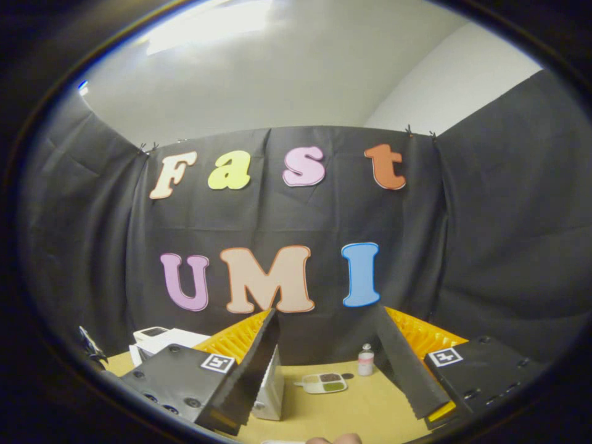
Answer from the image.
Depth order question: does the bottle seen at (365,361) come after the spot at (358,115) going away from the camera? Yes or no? no
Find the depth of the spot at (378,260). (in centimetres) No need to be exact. 78 centimetres
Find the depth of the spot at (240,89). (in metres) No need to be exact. 1.51 metres
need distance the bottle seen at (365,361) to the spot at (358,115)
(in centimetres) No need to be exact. 249 centimetres
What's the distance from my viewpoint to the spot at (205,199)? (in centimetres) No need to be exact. 87 centimetres
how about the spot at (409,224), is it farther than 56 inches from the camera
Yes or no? no
